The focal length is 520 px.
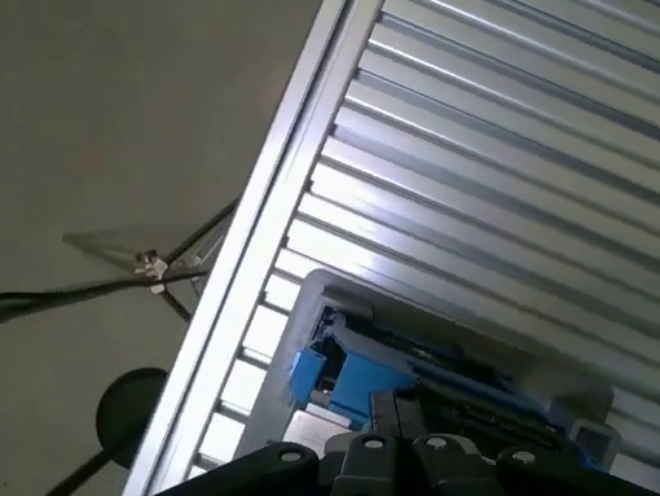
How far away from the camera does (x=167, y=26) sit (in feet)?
3.829

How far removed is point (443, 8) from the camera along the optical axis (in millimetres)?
341

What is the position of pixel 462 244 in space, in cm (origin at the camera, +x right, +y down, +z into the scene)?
(8.8, -0.3, 33.7)

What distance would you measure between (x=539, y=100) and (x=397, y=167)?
0.104 metres

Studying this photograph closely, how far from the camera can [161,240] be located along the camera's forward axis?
1.147 meters

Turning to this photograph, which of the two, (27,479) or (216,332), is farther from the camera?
(27,479)

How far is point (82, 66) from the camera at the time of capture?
1.179 m

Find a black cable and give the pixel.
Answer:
(43, 298)

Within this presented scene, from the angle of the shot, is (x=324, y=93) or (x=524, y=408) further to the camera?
(x=324, y=93)

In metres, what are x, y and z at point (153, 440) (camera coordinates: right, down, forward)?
(-0.118, 0.129, 0.344)

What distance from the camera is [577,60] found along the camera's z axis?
333 mm

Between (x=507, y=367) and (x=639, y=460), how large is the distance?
4.41 inches

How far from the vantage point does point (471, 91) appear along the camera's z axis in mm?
339

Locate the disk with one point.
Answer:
(430, 371)

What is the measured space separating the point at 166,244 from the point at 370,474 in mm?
1111

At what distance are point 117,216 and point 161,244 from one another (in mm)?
117

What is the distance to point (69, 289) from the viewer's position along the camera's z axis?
116.7 cm

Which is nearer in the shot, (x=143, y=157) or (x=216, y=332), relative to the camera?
(x=216, y=332)

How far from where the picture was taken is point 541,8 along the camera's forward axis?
335 mm
